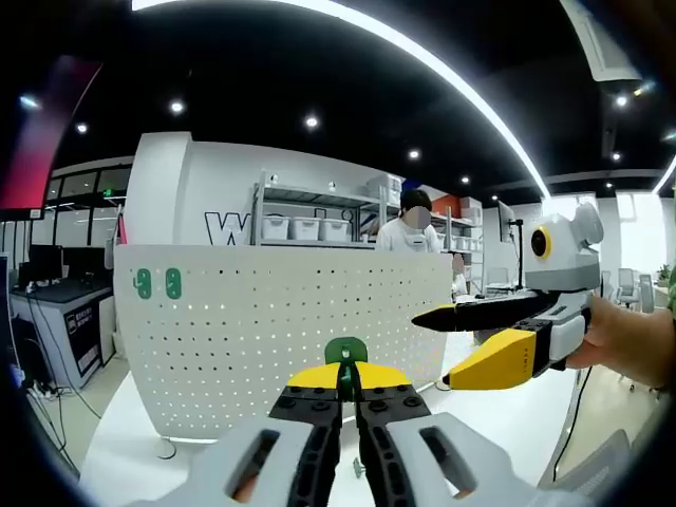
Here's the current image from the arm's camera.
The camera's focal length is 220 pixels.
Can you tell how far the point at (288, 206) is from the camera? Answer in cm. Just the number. 278.9
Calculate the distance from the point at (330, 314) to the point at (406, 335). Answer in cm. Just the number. 19.9
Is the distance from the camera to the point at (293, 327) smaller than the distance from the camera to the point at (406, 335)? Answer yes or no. yes
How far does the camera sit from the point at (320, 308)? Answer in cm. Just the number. 36.5
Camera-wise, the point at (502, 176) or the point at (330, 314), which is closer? point at (330, 314)
